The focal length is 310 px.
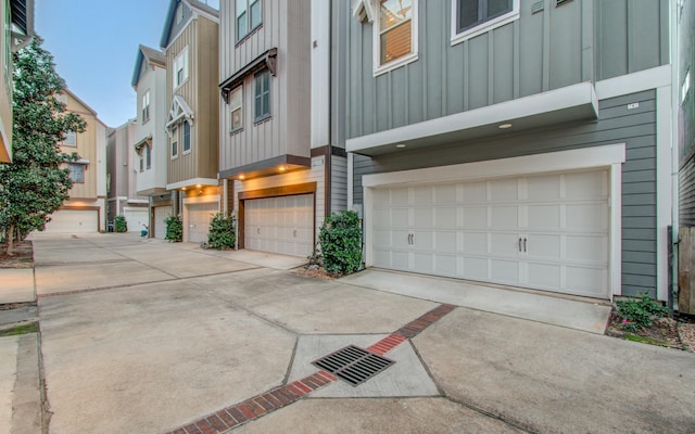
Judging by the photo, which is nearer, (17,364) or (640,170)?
(17,364)

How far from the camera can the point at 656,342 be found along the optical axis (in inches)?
143

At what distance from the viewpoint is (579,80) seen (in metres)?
4.61

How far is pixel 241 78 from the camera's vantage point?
10.6 meters

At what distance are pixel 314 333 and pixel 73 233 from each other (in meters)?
29.5

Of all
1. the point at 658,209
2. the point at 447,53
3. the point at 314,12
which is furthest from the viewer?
the point at 314,12

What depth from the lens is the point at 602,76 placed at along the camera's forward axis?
4902 millimetres

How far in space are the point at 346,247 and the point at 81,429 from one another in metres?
5.67

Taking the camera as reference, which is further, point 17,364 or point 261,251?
point 261,251

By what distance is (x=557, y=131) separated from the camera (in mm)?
5289

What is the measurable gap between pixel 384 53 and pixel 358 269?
5.19 m

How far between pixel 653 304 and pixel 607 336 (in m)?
1.00

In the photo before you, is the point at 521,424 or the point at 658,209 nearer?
the point at 521,424

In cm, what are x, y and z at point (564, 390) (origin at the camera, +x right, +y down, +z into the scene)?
(189, 151, 273)

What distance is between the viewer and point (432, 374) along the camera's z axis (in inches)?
118

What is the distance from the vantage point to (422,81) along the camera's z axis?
6426 millimetres

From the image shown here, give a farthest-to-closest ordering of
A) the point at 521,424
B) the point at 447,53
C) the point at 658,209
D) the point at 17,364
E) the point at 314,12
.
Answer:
the point at 314,12 > the point at 447,53 > the point at 658,209 > the point at 17,364 > the point at 521,424

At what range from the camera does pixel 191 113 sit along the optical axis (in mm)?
13641

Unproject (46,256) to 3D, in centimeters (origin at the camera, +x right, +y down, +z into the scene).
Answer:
(-1085, 143, 1128)

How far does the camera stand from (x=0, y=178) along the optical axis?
31.3 feet

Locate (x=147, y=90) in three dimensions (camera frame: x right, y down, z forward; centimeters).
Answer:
(-1190, -751, 1861)

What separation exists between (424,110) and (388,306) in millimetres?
3955

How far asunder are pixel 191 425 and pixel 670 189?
20.9 ft
